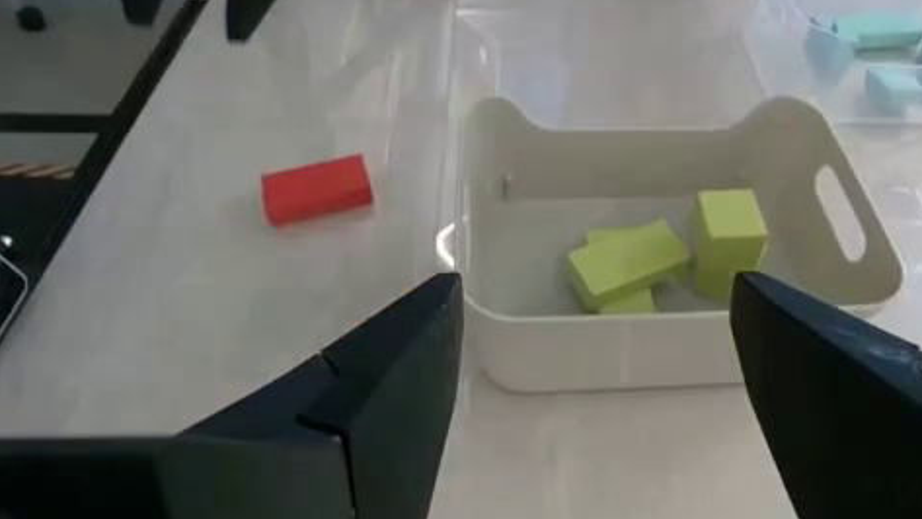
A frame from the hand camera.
Question: Need the left-right offset of the red block at column 316, row 190 wrt the fingertips. (Unit: centimeters) A rough figure will do.
Answer: 15 centimetres left

Question: Check whether the small teal block at column 893, row 86 lies right of the TCP. (yes/no)
Answer: Yes

Question: Should the TCP slide left or right to align with the yellow-green block at column 624, row 262?
Answer: Right

Question: How far off is the small teal block at column 893, row 86 from whoever took this picture? (Unit: centimeters) A rough figure will do.
Answer: 43 centimetres

